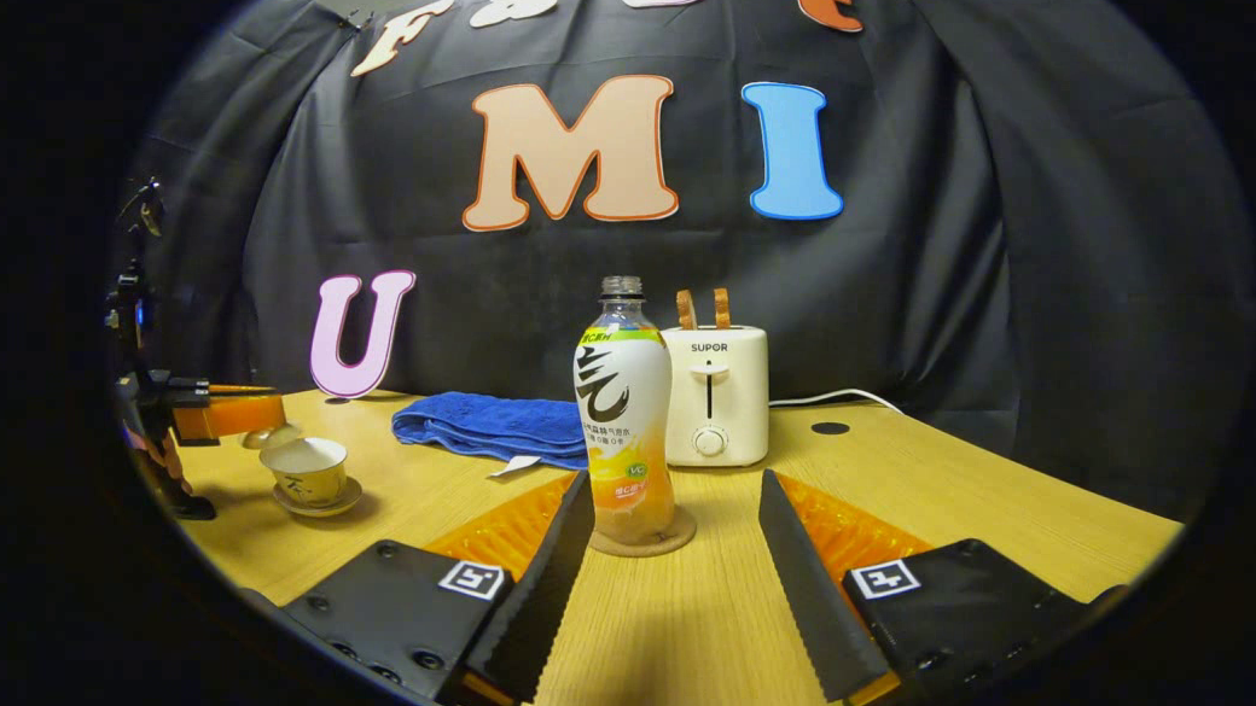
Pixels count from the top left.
From the viewpoint of this photo, the bottle is 226mm away.
From the viewpoint of this photo, the white toaster is 391mm away.
The estimated width of the bottle is 57mm.
Looking through the camera, the round coaster @ x=680, y=530 is about 262mm away.
